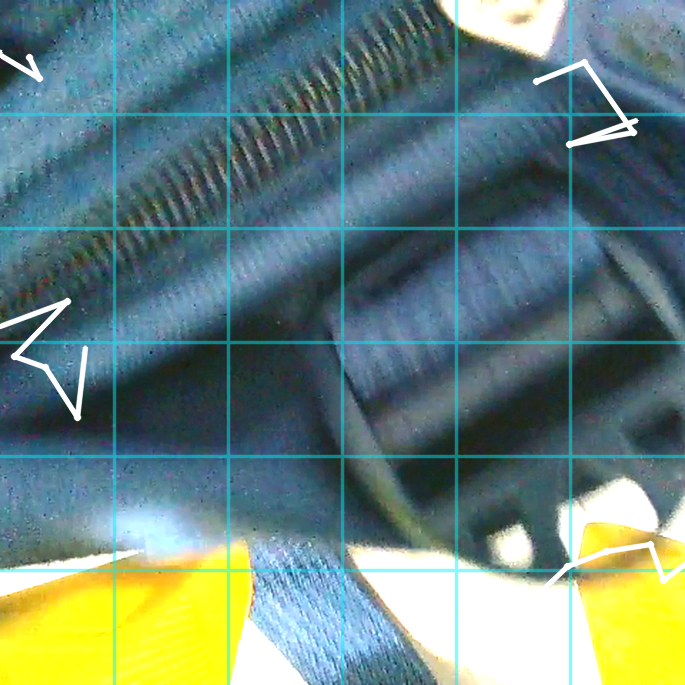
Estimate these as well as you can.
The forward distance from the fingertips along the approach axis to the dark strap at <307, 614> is 0.010 m.
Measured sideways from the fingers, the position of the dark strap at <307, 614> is 0.022 m left.
